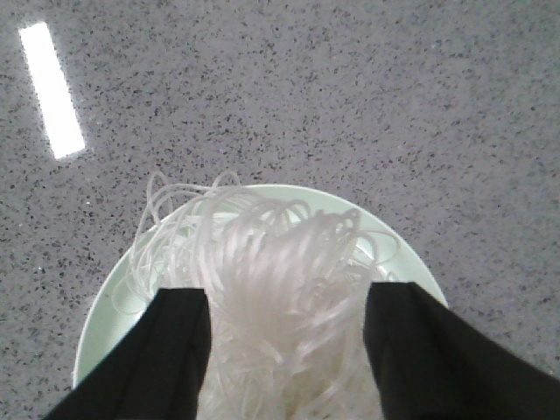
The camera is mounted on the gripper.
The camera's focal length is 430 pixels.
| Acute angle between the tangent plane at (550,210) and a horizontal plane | 0° |
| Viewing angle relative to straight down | 25° |
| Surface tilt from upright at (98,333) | 45° |
